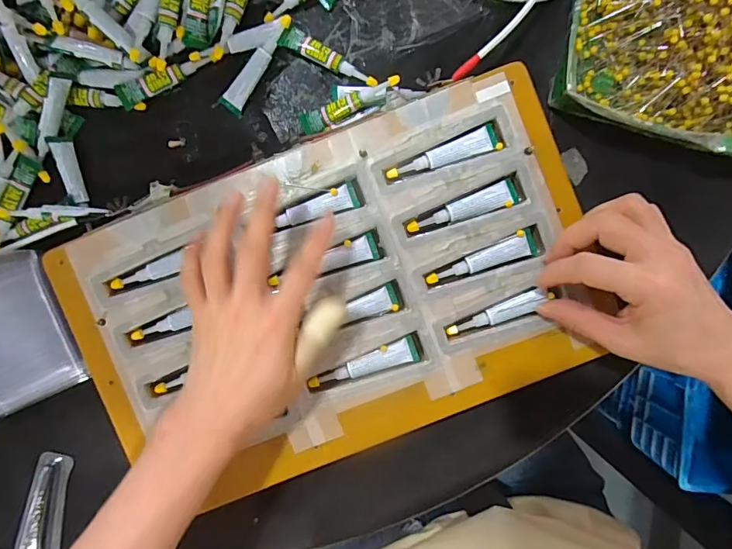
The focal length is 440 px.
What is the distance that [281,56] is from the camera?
0.359 m

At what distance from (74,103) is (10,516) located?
361 mm

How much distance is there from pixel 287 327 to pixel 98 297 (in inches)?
6.48

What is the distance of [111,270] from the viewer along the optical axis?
0.337 m

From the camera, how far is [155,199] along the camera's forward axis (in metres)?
0.338

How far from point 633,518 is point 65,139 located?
87.3 centimetres

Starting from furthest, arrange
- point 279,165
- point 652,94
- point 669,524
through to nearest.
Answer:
1. point 669,524
2. point 652,94
3. point 279,165

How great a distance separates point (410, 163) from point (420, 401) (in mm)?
180

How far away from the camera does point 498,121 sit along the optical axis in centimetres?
33.1

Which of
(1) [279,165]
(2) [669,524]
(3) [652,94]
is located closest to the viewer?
(1) [279,165]

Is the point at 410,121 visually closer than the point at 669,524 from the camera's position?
Yes

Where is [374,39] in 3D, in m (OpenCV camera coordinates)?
(0.007, -0.192, 0.364)

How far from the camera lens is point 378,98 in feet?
1.138

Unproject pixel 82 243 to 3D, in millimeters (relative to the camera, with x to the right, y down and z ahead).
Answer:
(-214, -24, 331)

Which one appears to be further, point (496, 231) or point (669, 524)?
point (669, 524)

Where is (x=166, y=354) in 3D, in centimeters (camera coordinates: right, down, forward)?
(-15.8, 6.4, 34.7)

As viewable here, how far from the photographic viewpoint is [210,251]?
0.277m

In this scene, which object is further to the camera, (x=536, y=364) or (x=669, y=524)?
(x=669, y=524)

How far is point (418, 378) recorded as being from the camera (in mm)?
337

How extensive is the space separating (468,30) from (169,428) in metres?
0.368

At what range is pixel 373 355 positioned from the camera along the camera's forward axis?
0.336 meters

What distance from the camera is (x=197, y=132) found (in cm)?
36.6

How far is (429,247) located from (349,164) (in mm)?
86
